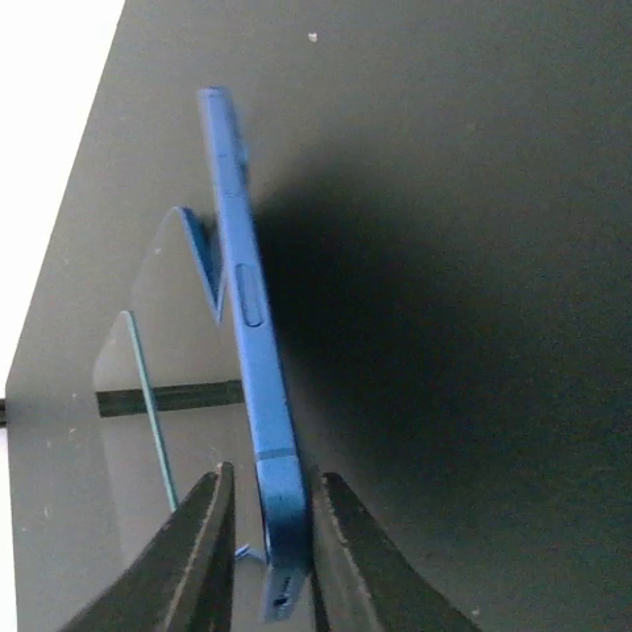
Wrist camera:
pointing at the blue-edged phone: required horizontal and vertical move right: 0.003m; down: 0.005m
